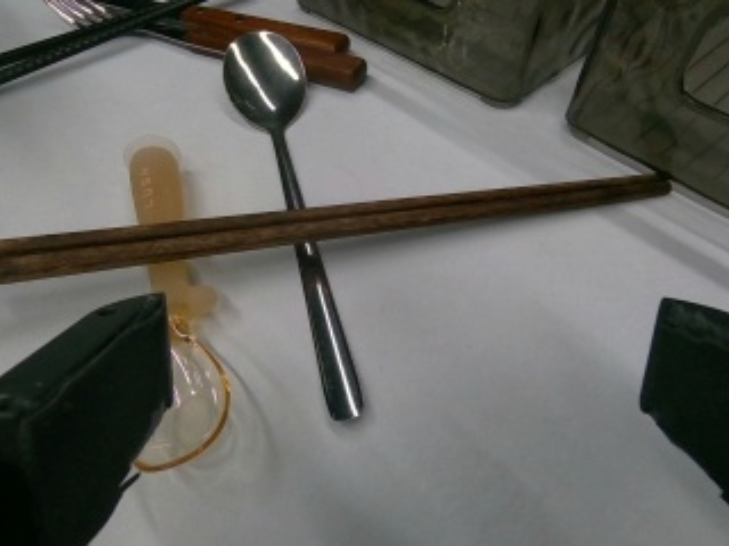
Q: Out of the metal spoon at pixel (x=313, y=283) and the spot at pixel (x=593, y=447), which one is the farther away?
A: the metal spoon at pixel (x=313, y=283)
Q: Out of the spot at pixel (x=151, y=262) and the spot at pixel (x=226, y=497), which one is the farther away?
A: the spot at pixel (x=151, y=262)
Q: Distance between the spot at pixel (x=593, y=447) and the metal spoon at pixel (x=313, y=283) please
I need it in inches.
A: approx. 3.6 in
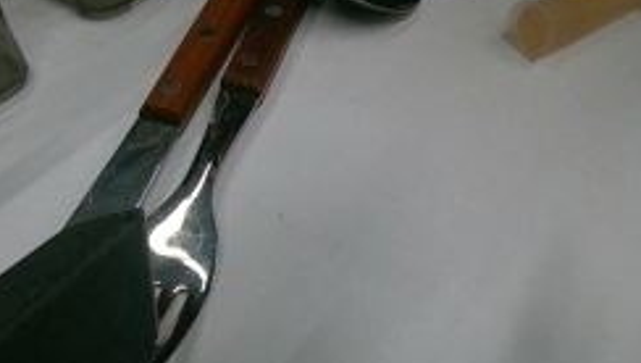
Q: Out of the spot at pixel (x=245, y=40) and the spot at pixel (x=56, y=201), which one is the farther away?
A: the spot at pixel (x=245, y=40)
Q: Distance between the knife at pixel (x=169, y=114) and the spot at pixel (x=130, y=301) please
I need it in inches.
A: approx. 3.8 in
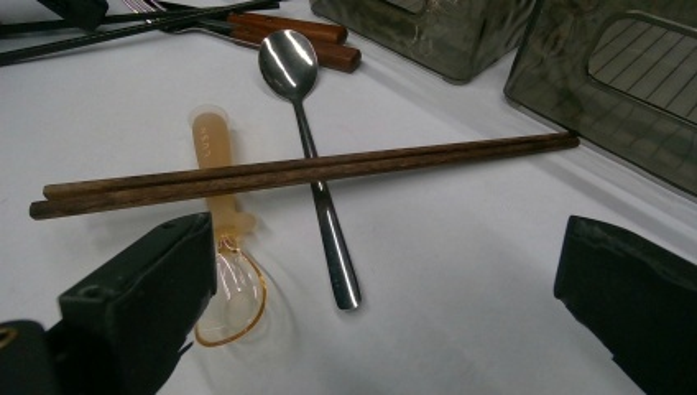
Q: Out of the metal spoon at pixel (x=318, y=190) and the spot at pixel (x=492, y=45), which one is the farther away?
A: the spot at pixel (x=492, y=45)
Q: Distance between the spot at pixel (x=313, y=91) and the metal spoon at pixel (x=318, y=190) please
I need it in inches.
A: approx. 3.1 in
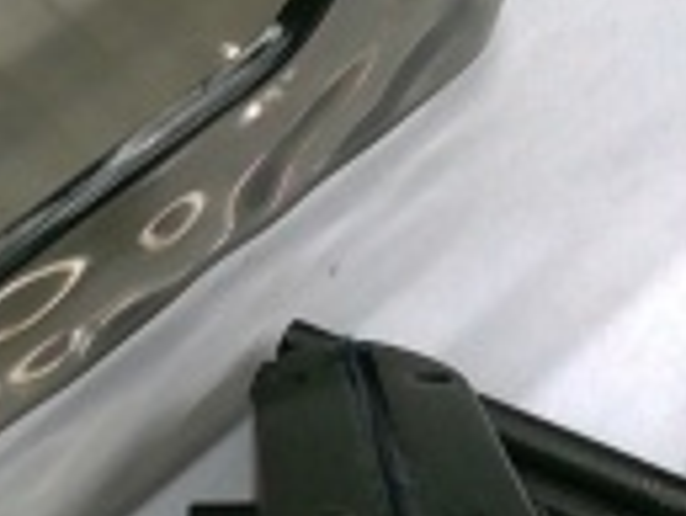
Q: Out of the spot at pixel (x=50, y=433) and the spot at pixel (x=263, y=13), which one is the farther away?
A: the spot at pixel (x=50, y=433)
Q: Distance between the spot at pixel (x=438, y=311) and the spot at pixel (x=662, y=369) please
I need it in inches.
A: approx. 0.9 in
